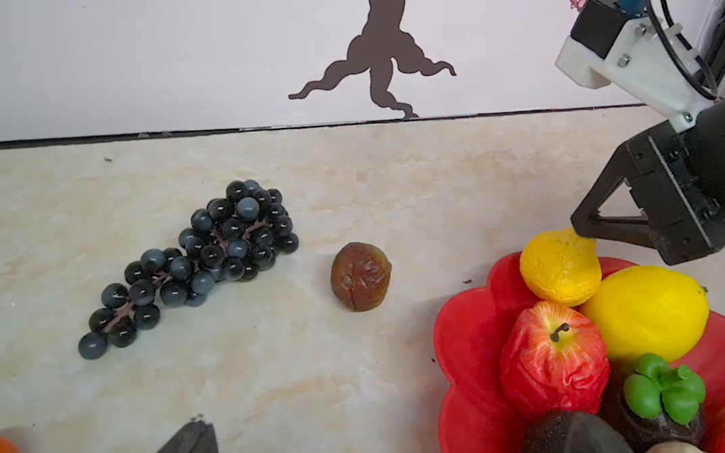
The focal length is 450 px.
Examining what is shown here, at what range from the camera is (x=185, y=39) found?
545 mm

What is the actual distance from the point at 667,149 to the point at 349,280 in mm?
230

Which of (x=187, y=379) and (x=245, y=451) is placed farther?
(x=187, y=379)

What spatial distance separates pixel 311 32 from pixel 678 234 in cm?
48.5

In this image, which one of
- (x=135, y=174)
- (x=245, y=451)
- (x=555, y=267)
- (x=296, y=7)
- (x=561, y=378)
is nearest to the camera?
(x=561, y=378)

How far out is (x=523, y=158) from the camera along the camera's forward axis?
0.577 m

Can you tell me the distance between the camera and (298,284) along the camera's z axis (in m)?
0.404

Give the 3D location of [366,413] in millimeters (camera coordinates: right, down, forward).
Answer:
(4, 119, 322)

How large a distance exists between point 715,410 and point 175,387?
0.381m

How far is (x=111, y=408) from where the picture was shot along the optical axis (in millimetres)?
317

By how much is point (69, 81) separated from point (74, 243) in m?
0.223

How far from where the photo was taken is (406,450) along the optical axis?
0.305m

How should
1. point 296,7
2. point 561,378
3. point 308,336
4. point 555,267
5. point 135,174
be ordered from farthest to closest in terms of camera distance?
point 296,7
point 135,174
point 308,336
point 555,267
point 561,378

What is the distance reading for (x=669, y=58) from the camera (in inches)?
9.44

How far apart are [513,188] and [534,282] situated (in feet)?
0.709

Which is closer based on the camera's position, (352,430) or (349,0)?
(352,430)

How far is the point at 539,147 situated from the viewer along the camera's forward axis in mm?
598

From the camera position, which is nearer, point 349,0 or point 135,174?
point 135,174

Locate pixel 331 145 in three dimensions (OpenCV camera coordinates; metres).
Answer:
(-0.038, -0.099, 0.575)

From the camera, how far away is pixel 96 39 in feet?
1.707

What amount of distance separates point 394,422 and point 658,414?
0.536 ft

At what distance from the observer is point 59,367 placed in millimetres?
337

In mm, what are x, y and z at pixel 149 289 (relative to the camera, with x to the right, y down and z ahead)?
(-158, 43, 351)
